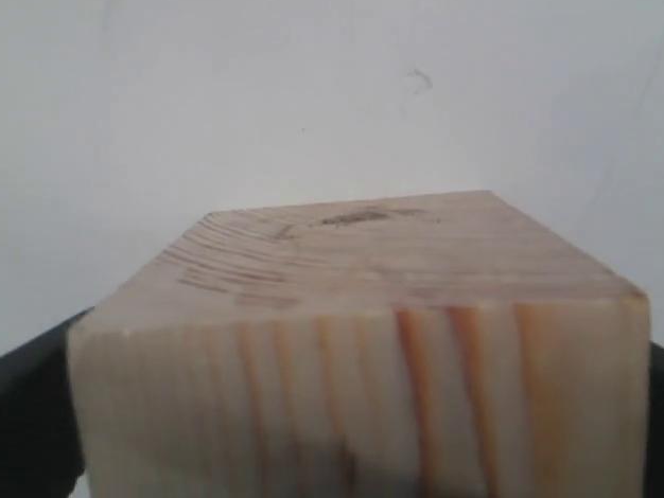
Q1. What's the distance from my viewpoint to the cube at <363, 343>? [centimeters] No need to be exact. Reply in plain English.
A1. Looking through the camera, the cube at <363, 343> is about 7 centimeters away.

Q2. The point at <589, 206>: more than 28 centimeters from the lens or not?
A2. no

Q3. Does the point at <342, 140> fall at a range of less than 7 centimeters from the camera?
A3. no

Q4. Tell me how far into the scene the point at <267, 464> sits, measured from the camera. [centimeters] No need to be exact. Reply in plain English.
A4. The range from the camera to the point at <267, 464> is 8 centimeters.

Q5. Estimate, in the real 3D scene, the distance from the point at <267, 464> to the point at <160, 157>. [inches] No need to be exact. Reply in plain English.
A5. The Euclidean distance from the point at <267, 464> to the point at <160, 157> measures 4 inches.

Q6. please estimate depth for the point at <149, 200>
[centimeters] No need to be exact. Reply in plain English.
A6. The point at <149, 200> has a depth from the camera of 14 centimeters.

